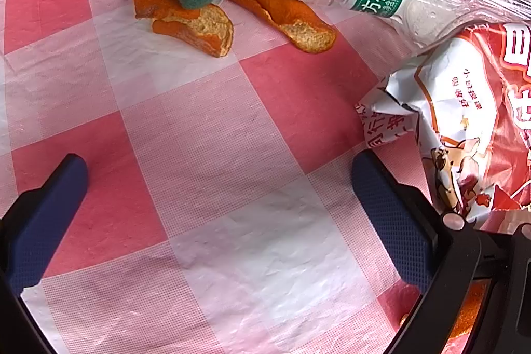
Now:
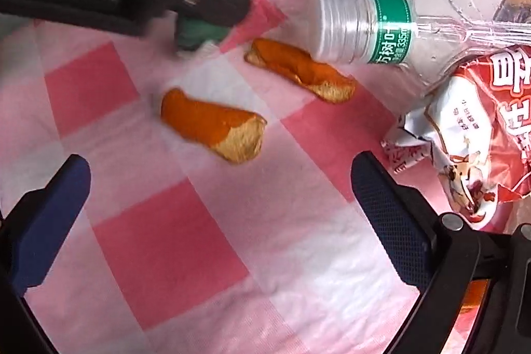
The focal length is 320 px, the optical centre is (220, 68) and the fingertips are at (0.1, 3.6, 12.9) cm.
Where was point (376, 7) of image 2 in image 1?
out of view
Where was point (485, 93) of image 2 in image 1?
[493, 68]
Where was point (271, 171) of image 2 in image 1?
[215, 118]
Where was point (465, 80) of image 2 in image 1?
[470, 46]
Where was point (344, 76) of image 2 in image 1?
[324, 22]
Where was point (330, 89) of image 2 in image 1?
[304, 33]
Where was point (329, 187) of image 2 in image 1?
[284, 150]
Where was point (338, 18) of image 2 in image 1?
out of view
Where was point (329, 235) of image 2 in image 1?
[273, 209]
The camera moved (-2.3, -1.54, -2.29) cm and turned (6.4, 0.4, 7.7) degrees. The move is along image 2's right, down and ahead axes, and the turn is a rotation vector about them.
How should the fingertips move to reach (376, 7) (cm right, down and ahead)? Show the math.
In image 1: out of view, so can't triangulate
Estimated depth ≈ 13.8 cm
Right of the camera ≈ 7.5 cm
Down from the camera ≈ -2.9 cm
Offset = (right, down, depth) - fingertips = (7.5, -2.9, 13.8) - (0.1, 3.6, 12.9) = (7.4, -6.5, 0.9) cm
Between the fingers? no
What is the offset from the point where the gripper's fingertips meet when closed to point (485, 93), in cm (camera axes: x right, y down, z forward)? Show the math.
In image 1: (493, 68)
Lens distortion: too large to triangulate
Estimated depth ≈ 11.0 cm
Right of the camera ≈ 12.3 cm
Down from the camera ≈ 1.2 cm
Offset = (right, down, depth) - fingertips = (12.3, 1.2, 11.0) - (0.1, 3.6, 12.9) = (12.2, -2.4, -1.9) cm
Between the fingers? no
